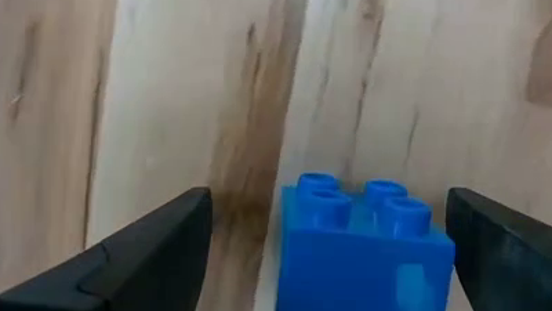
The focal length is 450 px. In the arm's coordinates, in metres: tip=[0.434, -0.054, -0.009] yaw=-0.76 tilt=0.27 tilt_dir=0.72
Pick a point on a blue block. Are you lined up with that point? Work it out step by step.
Blue block: pixel (367, 257)
Where the gripper would land: (334, 210)
Offset right in the picture ≈ 0.002 m
Offset up in the picture ≈ 0.001 m
Picture right, in the arm's axes = (cos(yaw), sin(yaw)) = (cos(-0.76), sin(-0.76)) = (0.725, -0.689)
Picture up, in the arm's axes = (-sin(yaw), cos(yaw)) = (0.689, 0.725)
Move = offset right × picture right + offset up × picture up = 0.002 × (0.725, -0.689) + 0.001 × (0.689, 0.725) = (0.002, -0.001) m
New position = tip + move = (0.434, -0.054) + (0.002, -0.001) = (0.436, -0.055) m
Length of the move = √(0.002² + (-0.001)²) = 0.002 m
Lined up (within 0.02 m)? 0.002 < 0.02, so yes
